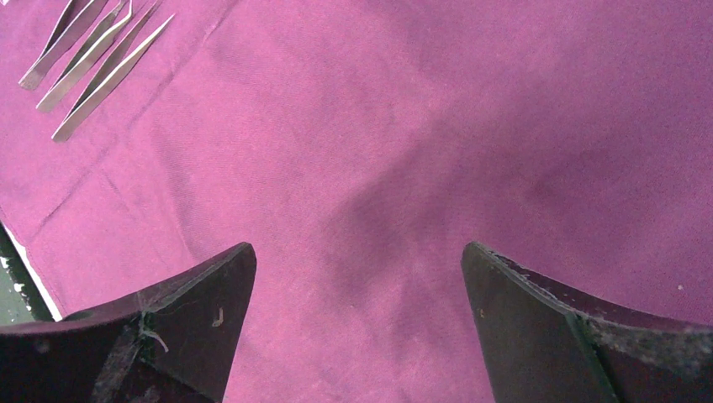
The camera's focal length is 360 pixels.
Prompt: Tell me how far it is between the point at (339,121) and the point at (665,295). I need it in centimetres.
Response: 17.9 centimeters

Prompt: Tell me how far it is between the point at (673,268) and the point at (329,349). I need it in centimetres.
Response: 17.4 centimeters

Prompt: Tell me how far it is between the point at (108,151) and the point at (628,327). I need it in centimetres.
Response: 30.7 centimeters

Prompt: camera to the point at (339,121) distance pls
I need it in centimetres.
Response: 20.7 centimeters

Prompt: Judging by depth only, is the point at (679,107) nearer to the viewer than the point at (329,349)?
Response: Yes

